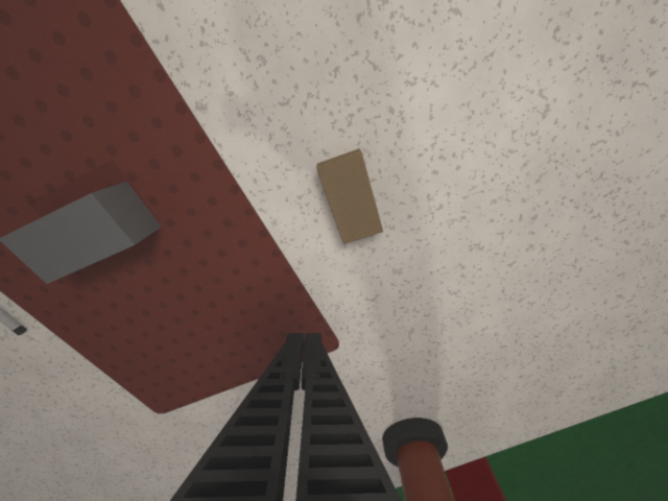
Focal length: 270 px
The Euclidean distance from the box at (350, 195) to the block at (82, 232) measures 205 millimetres.
The camera sees the block at (82, 232) at a depth of 205 millimetres.
The spot at pixel (380, 128) sits 215 millimetres from the camera.
From where the picture was taken, the box at (350, 195) is about 217 millimetres away.
The range from the camera to the spot at pixel (578, 200) is 246 millimetres.
